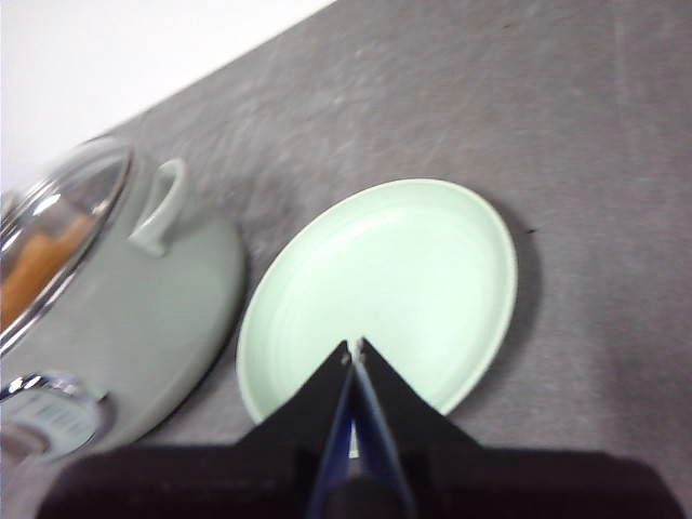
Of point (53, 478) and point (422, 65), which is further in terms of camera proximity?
point (422, 65)

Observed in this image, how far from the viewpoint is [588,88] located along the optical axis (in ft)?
1.145

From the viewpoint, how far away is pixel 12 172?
1142 millimetres

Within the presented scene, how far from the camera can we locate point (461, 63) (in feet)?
1.488

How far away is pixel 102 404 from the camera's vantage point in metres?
0.321

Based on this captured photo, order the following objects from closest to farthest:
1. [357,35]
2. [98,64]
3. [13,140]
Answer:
[357,35] → [98,64] → [13,140]

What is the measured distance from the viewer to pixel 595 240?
0.915ft

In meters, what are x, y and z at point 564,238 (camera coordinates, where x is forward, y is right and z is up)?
(0.290, 0.125, 0.012)

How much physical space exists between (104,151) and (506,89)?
13.46 inches

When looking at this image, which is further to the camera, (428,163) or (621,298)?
(428,163)

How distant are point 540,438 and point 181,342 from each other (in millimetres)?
239

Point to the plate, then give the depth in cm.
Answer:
(378, 293), 33.8 cm

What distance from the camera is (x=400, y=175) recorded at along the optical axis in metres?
0.407

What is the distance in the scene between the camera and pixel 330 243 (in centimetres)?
38.4

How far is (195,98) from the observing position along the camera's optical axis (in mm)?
806

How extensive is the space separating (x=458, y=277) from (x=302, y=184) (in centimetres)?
22.5

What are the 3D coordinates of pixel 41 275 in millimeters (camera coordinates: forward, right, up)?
(437, -280, -15)

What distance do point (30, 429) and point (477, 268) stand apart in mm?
300
